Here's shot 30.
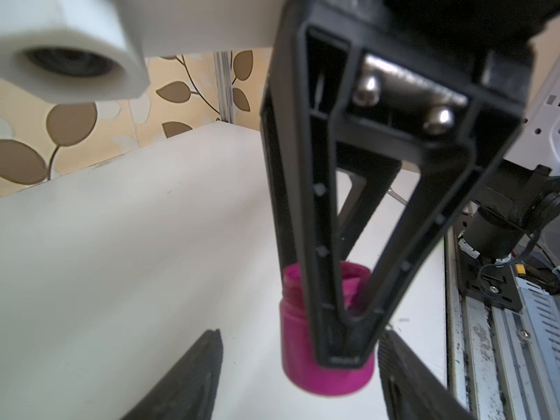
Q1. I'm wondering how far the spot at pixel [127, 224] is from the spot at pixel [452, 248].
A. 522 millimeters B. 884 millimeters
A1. A

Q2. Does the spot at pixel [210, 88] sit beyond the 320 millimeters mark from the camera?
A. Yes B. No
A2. A

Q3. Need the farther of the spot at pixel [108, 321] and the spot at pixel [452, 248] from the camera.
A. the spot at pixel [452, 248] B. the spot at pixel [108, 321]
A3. A

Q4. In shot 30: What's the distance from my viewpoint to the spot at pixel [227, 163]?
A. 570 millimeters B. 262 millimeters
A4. A

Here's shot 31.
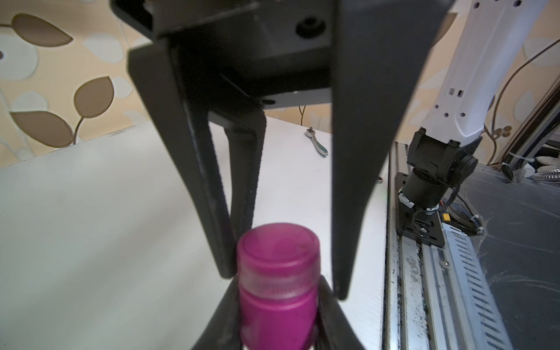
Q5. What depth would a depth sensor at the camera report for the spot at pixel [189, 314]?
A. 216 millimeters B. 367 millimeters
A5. A

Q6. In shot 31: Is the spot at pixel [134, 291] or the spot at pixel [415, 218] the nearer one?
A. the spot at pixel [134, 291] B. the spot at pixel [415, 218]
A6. A

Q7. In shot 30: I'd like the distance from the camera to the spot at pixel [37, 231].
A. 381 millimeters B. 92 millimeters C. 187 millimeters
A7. A

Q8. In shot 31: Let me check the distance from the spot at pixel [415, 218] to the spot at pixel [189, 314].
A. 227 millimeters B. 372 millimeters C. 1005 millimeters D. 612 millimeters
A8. B

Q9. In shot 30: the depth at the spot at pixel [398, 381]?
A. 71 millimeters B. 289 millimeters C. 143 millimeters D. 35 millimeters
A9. A

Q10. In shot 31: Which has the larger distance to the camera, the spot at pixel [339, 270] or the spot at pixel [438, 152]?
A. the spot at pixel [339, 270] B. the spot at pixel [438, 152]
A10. B

